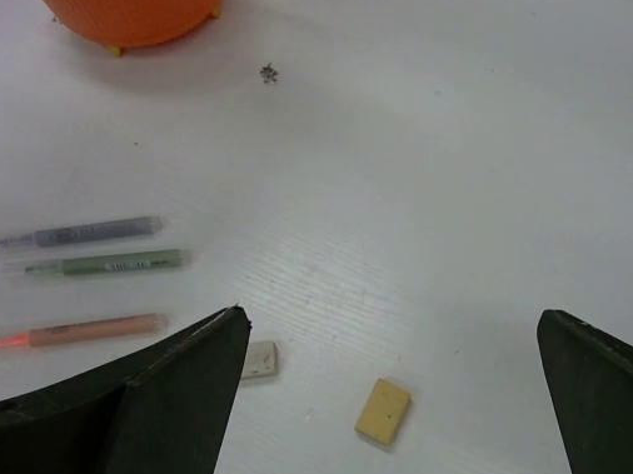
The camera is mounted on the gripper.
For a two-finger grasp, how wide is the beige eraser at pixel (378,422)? 2.2 cm
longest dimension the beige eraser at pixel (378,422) 3.2 cm
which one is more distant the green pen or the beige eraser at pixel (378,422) the green pen
